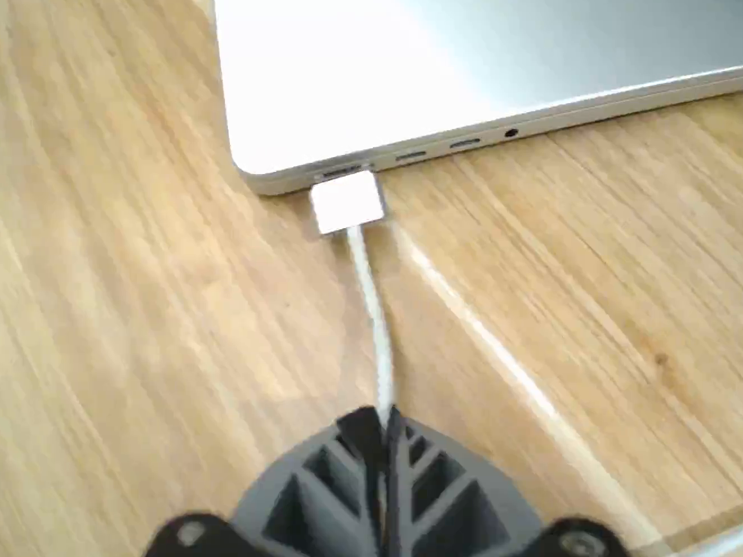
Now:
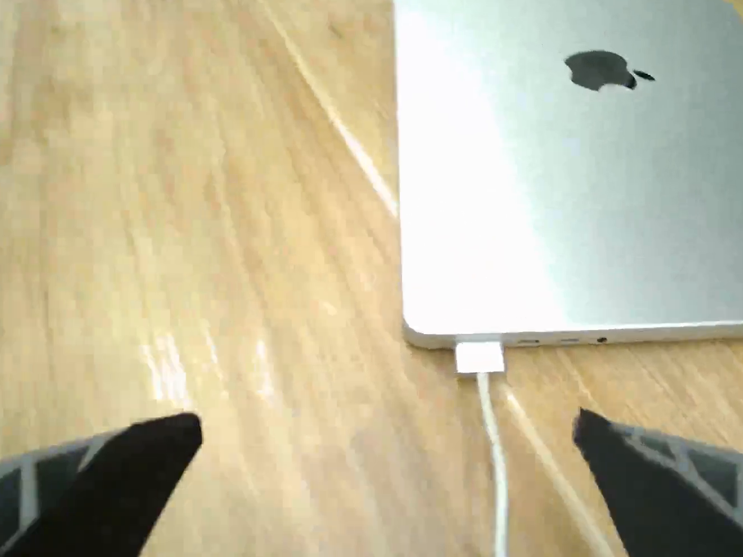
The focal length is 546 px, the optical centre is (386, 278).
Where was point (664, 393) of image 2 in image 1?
[607, 190]
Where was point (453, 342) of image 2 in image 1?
[307, 179]
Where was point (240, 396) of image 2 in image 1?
[56, 307]
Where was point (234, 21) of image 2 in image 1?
out of view
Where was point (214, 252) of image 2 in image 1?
[6, 135]
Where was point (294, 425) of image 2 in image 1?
[126, 331]
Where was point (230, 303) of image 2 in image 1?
[30, 195]
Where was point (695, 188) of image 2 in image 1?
out of view
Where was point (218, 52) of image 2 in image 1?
out of view
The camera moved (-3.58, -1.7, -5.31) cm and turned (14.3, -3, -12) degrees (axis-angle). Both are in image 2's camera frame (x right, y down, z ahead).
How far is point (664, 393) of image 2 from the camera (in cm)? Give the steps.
Same point in image 1: (607, 190)
Lens distortion: too large to triangulate
Depth ~ 19.7 cm
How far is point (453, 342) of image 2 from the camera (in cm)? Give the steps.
Same point in image 1: (307, 179)
Lens distortion: small
Corrected for the turn = (307, 179) rotated by (-14.3, 3, 12) degrees = (345, 305)
Disparity in x = 345 - 453 = -108 px
Pixels from centre = 345 - 386 = -41 px
Depth = (focal length * move right - pixels from centre * move ahead) / disparity = (546 * (-3.58) - (-41) * (-5.31)) / (-108) = (-1954.68 - 217.71) / (-108) = -2172.39 / (-108) = 20.1 cm
